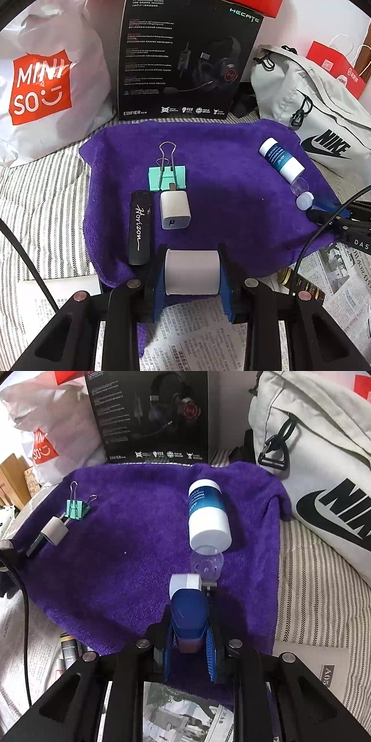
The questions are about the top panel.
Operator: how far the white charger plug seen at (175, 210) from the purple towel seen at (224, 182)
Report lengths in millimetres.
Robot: I'd say 95mm.
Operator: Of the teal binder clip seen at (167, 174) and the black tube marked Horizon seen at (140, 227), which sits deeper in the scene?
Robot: the teal binder clip
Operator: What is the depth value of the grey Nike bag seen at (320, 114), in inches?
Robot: Estimated at 9.8in.
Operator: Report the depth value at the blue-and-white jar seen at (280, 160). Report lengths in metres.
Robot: About 0.247m from the camera.
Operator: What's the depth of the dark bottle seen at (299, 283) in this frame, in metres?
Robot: 0.164m, roughly.
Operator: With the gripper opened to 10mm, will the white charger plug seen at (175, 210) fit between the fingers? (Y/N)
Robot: N
